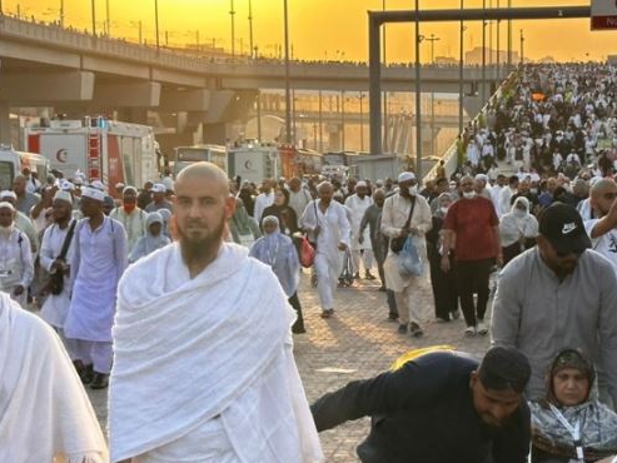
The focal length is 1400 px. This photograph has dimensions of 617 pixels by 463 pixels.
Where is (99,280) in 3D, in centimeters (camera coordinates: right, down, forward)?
(-188, 45, 1270)

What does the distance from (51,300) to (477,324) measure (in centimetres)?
559

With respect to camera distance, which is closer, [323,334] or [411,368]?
[411,368]

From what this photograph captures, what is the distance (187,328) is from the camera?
4.59m

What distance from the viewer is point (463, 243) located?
16215mm

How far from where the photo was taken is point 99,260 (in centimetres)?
1271

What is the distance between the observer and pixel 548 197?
22.6 meters

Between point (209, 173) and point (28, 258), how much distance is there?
921 centimetres

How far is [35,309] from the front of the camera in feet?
64.5

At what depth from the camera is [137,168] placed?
3768 cm

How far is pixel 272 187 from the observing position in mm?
27748

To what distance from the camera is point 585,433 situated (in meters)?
5.89

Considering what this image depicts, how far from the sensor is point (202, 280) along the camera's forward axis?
15.2 ft

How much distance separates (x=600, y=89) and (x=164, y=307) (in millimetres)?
62388

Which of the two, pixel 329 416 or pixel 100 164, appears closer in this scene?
pixel 329 416

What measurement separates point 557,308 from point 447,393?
1.59 m

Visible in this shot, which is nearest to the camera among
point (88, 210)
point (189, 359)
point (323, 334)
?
point (189, 359)

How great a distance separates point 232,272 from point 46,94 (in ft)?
215

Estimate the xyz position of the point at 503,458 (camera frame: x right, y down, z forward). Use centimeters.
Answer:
(71, 83, 505)

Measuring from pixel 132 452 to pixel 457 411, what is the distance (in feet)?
3.78

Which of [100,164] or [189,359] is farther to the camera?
[100,164]

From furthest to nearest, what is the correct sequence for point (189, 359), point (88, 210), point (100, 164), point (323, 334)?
point (100, 164)
point (323, 334)
point (88, 210)
point (189, 359)

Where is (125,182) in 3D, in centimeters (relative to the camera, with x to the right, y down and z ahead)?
(-469, -127, 3633)
